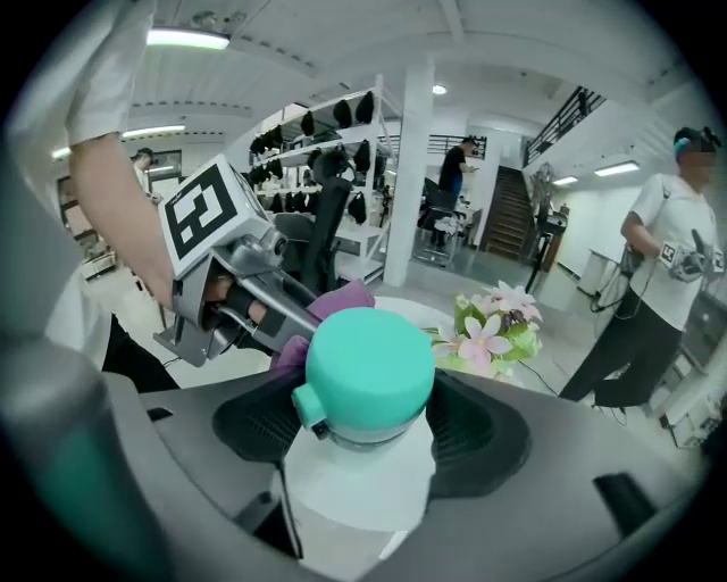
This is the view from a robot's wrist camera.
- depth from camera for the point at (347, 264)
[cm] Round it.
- Estimated at 211 cm.
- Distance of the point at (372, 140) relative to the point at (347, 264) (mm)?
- They're about 1350 mm apart.
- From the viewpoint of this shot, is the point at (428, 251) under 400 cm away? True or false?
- true
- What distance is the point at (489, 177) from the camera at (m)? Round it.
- Somewhere near 2.65 m.
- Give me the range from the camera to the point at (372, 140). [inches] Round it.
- Approximately 45 in.
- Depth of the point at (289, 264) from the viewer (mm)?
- Around 1258 mm.
